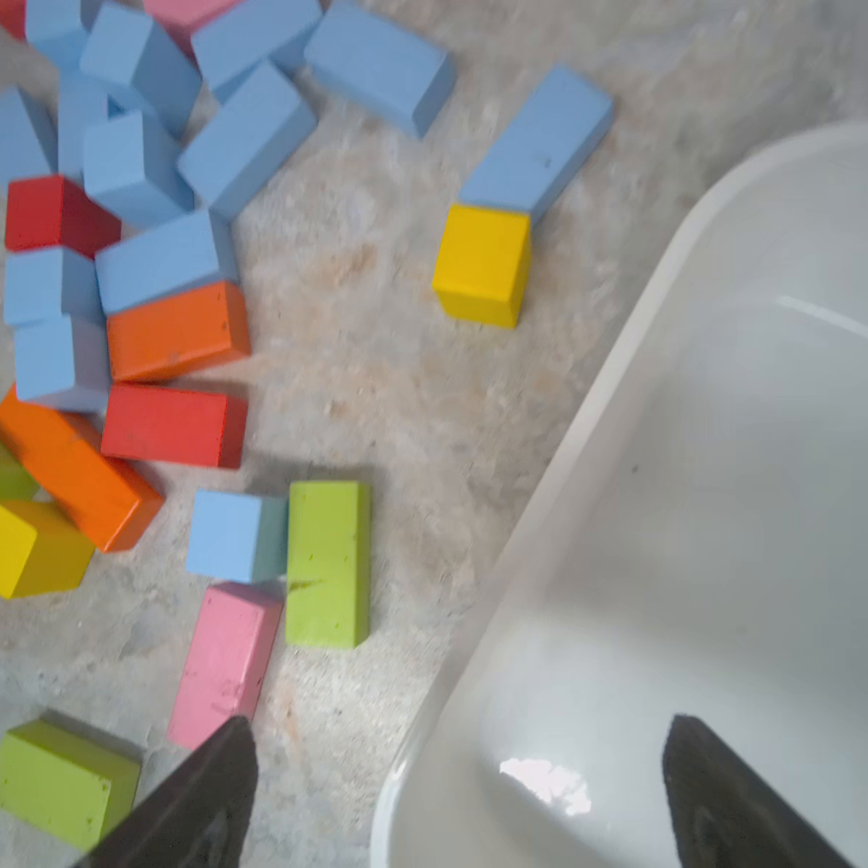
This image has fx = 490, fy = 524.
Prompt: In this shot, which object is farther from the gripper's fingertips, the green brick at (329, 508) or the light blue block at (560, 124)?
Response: The light blue block.

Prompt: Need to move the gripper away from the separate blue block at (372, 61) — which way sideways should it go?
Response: Right.

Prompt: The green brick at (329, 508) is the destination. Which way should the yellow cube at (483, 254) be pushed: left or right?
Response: Left.

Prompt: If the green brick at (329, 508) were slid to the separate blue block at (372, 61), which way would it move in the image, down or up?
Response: Up.

